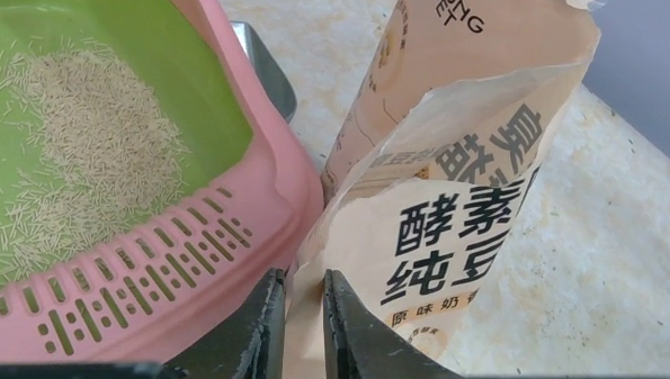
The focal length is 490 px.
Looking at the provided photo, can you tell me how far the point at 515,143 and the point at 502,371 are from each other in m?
0.303

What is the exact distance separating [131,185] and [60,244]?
68 mm

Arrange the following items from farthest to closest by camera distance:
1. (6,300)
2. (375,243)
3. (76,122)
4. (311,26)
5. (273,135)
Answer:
(311,26), (76,122), (273,135), (6,300), (375,243)

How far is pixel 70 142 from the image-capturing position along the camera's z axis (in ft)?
1.192

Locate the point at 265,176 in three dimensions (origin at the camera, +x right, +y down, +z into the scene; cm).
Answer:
(-4.4, -0.8, 30.4)

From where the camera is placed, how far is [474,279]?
19.8cm

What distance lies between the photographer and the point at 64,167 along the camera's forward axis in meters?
0.352

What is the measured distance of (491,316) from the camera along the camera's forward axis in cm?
43.3

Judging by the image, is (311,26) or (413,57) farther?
(311,26)

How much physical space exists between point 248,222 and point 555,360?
1.038ft

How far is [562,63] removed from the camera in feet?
0.569

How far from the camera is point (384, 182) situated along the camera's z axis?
0.500 ft

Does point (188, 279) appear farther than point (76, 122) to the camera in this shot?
No

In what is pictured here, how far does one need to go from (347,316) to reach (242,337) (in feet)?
0.081

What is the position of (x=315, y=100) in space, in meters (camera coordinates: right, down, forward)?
(-0.020, -0.089, 0.499)

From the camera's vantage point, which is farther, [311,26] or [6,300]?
[311,26]

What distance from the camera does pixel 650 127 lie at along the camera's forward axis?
0.749 meters

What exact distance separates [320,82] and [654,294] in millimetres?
422

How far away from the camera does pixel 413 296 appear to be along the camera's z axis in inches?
7.25

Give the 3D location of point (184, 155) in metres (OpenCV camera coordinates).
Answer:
(-0.125, -0.028, 0.397)

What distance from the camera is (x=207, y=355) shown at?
80 mm

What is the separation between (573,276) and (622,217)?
13.8 cm

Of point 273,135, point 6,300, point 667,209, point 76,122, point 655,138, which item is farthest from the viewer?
point 655,138
